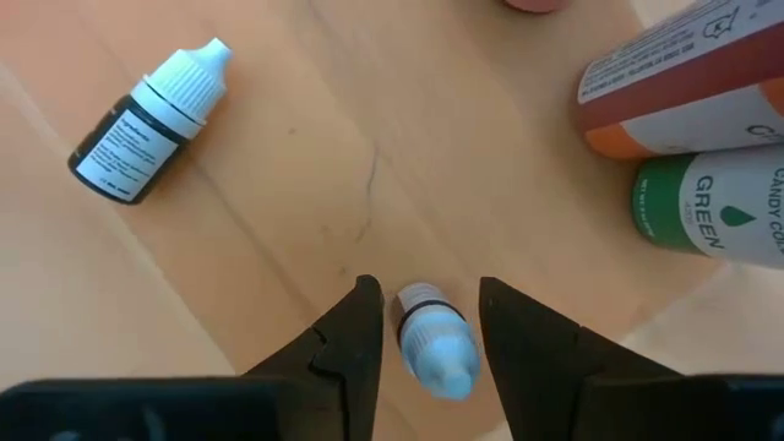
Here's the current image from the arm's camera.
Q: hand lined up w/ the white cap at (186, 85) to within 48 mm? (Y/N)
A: N
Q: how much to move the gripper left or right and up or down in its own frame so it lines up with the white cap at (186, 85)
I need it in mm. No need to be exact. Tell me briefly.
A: Shift 63 mm to the left and 53 mm up.
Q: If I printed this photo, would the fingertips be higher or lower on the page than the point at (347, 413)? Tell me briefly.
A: In the photo, the fingertips appear higher than the point at (347, 413).
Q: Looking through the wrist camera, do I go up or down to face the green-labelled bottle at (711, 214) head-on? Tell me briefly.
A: The gripper should go up.
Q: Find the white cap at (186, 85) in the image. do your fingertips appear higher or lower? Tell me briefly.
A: The fingertips are lower in the image.
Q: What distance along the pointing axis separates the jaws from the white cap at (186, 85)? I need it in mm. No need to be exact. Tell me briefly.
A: Around 10 mm forward.
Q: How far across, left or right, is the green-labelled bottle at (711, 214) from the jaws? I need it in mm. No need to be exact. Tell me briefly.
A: It's 68 mm to the right.
